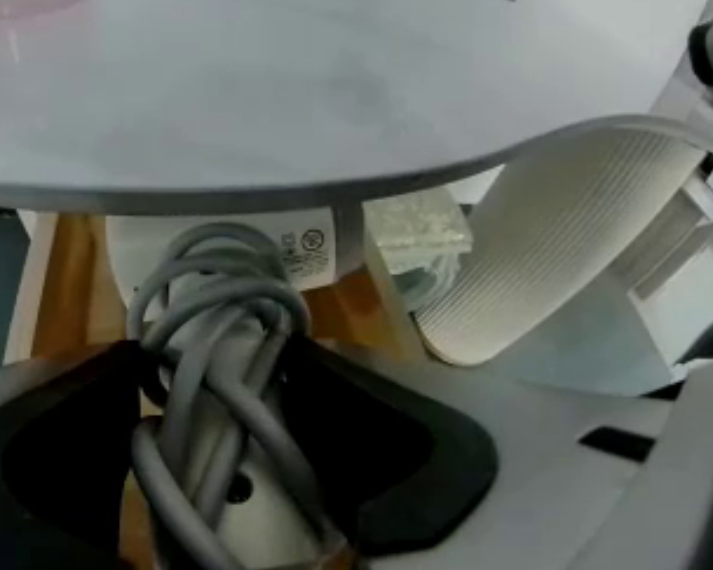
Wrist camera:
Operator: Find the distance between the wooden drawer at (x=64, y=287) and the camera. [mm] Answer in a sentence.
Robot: I'd estimate 176 mm.
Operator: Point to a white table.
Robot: (x=223, y=109)
